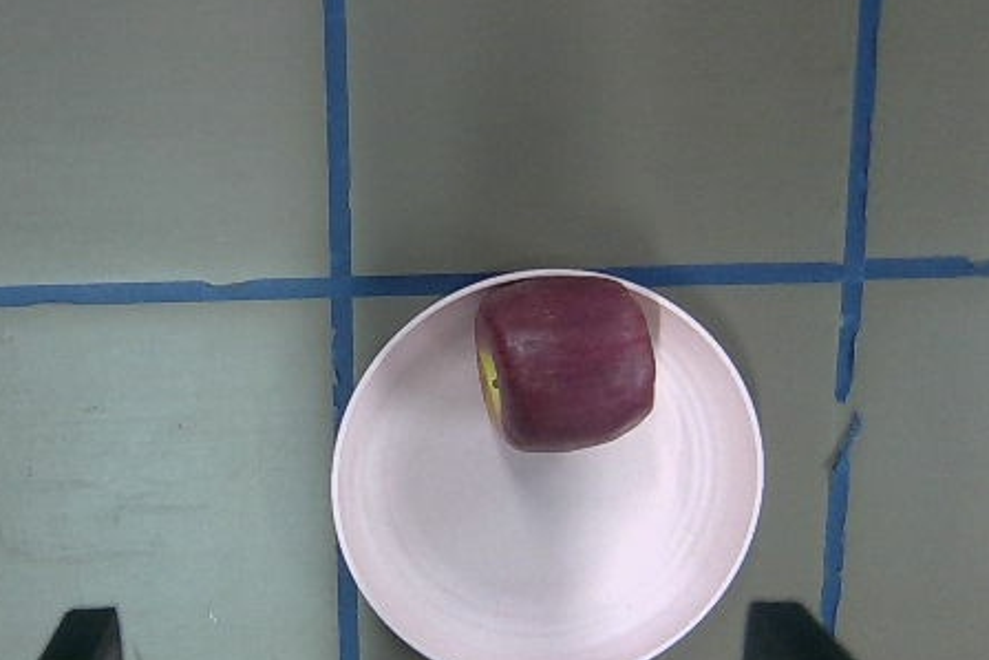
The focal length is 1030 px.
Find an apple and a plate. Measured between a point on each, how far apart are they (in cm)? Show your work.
Apple: pixel (566, 360), depth ≈ 41.0 cm
Plate: pixel (530, 570), depth ≈ 50.6 cm
Gap across the image ≈ 10.1 cm
Depth gap = 50.6 - 41.0 = 9.6 cm
Total distance = √(gap across the image² + depth gap²) = √(10.1² + 9.6²) = 13.9 cm
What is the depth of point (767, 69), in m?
0.467
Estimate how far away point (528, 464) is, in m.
0.496
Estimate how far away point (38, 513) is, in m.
0.500
